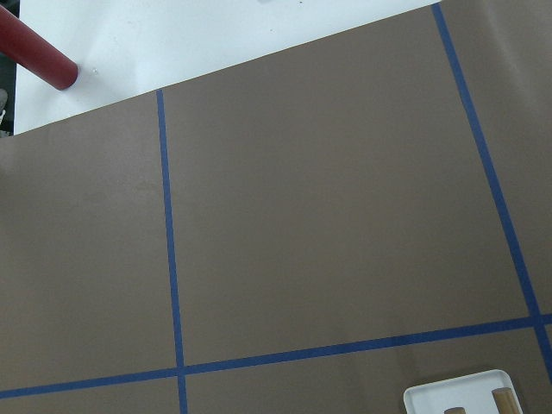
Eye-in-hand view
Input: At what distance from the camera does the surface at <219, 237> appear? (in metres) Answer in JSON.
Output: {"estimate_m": 0.519}
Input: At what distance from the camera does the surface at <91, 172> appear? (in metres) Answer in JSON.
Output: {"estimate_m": 0.598}
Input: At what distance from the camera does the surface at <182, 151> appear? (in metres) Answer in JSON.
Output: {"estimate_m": 0.565}
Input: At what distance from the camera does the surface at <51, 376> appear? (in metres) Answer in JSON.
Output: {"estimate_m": 0.536}
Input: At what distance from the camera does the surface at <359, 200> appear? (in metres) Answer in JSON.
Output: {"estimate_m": 0.483}
